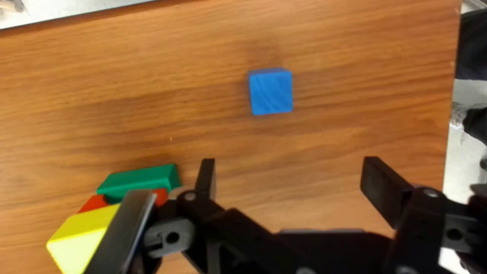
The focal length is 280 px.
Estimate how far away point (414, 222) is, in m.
0.092
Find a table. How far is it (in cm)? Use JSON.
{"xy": [151, 114], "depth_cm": 22.8}
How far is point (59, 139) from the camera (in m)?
0.235
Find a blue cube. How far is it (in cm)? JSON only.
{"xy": [271, 91], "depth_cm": 19.1}
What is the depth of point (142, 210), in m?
0.103
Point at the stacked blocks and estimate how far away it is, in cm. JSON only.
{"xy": [91, 222], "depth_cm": 17.2}
